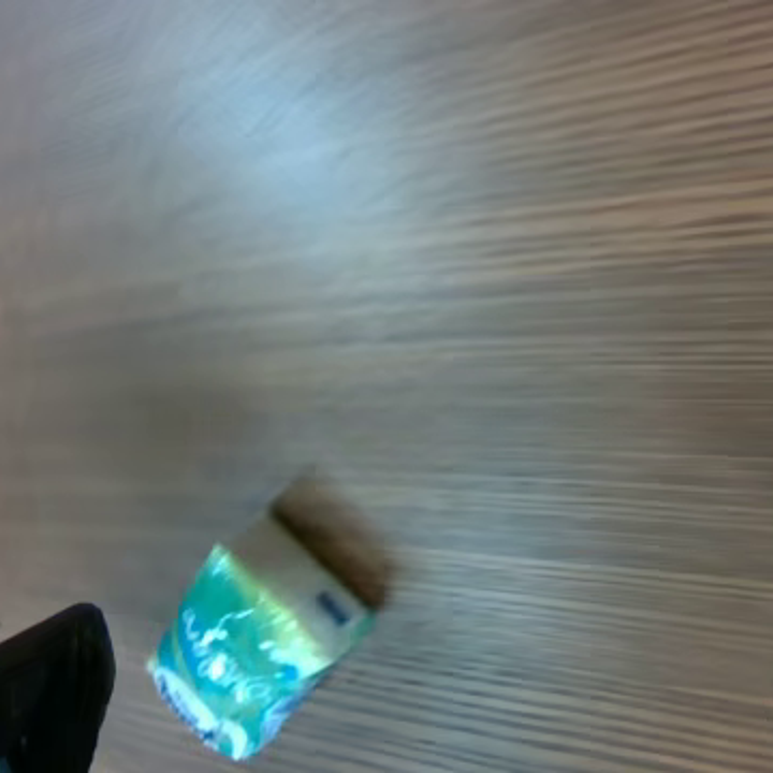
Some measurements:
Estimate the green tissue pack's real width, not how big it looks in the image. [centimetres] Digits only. 4.9
